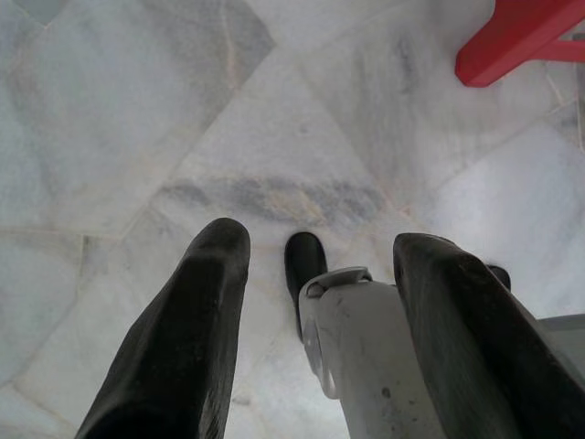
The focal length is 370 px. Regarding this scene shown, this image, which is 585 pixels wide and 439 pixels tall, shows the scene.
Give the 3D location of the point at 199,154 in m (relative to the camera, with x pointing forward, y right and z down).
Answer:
(0.642, -0.164, -0.114)

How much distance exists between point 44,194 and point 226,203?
315 mm

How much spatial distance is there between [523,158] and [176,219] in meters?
0.62

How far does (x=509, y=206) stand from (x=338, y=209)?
1.007 feet

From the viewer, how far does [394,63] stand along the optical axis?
0.65 m

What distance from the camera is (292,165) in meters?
0.65

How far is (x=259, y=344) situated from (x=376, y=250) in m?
0.26

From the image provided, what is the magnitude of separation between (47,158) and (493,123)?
0.78 meters

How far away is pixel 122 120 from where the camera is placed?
63.9cm

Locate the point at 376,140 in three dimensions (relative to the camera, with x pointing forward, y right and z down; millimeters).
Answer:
(651, 142, -139)

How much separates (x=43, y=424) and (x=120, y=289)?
272 millimetres

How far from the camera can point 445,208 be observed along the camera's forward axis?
0.66 metres

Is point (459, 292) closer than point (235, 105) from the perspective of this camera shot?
Yes

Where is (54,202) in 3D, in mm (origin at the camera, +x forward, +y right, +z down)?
(640, -416, -30)

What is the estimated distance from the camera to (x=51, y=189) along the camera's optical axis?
25.18 inches

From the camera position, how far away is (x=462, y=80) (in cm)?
65.2

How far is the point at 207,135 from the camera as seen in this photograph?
2.106 ft

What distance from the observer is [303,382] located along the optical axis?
2.121 ft

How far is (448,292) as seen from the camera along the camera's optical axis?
6.9 cm
